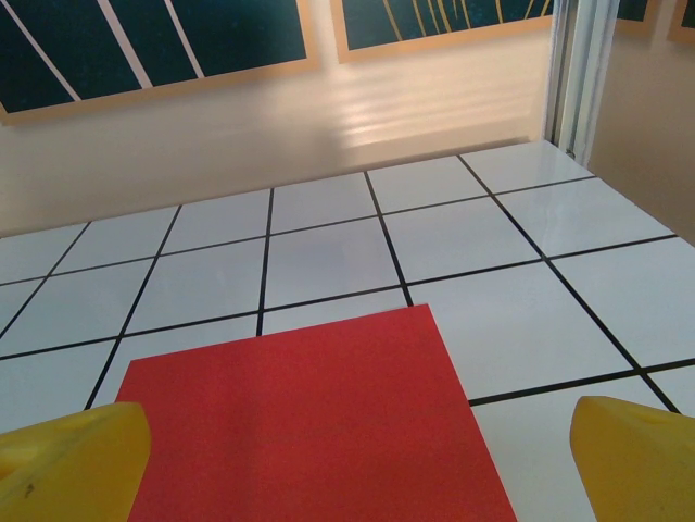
Measured from the camera, the spot at 397,187 is 0.415 m away.
The real-world distance between the spot at 673,437 and the spot at 108,225 is approximately 0.483 m.
Out of the spot at 527,487 and the spot at 212,22, closest to the camera is the spot at 527,487.
In this photo, of the spot at 533,258 and the spot at 383,35, the one closer to the camera is the spot at 533,258.
The additional distance from the camera to the spot at 108,225, beyond the spot at 673,437, is 0.371 m.
